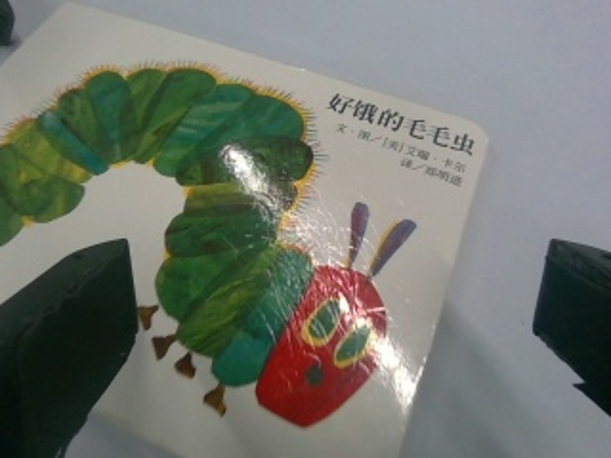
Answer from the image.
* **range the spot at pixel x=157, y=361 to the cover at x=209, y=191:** 53 mm.
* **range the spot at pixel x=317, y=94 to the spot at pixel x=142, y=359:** 104 mm.
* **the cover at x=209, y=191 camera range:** 132 mm.
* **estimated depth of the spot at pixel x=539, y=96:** 160 mm.
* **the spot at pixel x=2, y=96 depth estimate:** 148 mm.
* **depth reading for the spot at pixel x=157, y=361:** 111 mm.
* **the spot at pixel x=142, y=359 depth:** 111 mm.
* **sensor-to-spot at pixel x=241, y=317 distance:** 115 mm.
